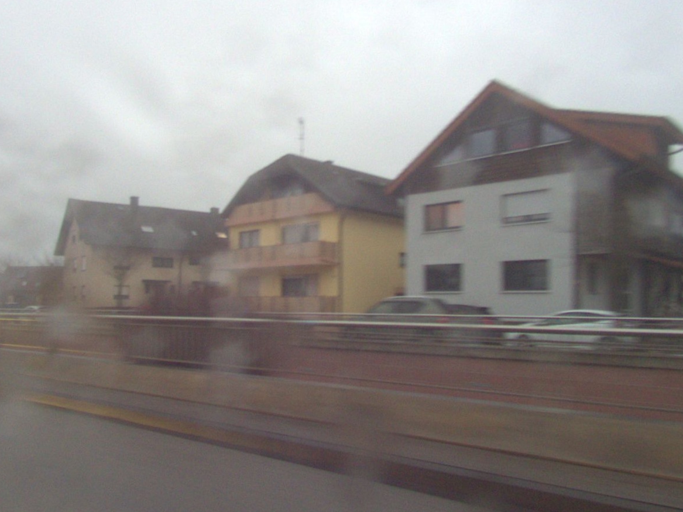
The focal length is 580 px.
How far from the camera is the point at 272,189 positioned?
35.8m

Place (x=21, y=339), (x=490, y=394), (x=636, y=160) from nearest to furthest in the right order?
(x=21, y=339) → (x=490, y=394) → (x=636, y=160)

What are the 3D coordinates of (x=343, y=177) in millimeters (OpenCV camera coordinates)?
(3, -4635, 36161)

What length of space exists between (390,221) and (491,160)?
953 cm

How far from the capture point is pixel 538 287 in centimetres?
2424

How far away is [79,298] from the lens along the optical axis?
2072 inches

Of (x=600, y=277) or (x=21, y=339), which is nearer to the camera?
(x=21, y=339)

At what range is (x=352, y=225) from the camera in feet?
104

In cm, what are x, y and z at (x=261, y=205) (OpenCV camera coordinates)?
(-476, -287, 3428)

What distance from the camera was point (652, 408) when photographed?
1197cm

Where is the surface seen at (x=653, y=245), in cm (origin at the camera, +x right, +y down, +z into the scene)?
(700, -21, 1433)

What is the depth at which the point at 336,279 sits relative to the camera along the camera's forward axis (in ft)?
101

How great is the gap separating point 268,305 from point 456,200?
18.9 m

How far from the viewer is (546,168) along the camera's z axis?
79.8 ft

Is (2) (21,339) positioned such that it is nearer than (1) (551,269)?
Yes

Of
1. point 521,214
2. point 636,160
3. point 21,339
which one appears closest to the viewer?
point 21,339

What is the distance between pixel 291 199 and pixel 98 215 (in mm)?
28928

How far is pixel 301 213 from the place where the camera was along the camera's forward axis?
3221 centimetres

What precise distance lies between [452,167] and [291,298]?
34.1 ft

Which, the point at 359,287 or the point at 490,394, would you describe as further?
the point at 359,287

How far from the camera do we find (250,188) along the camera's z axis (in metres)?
35.1

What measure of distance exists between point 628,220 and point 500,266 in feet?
34.3

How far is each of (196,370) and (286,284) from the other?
25435 millimetres
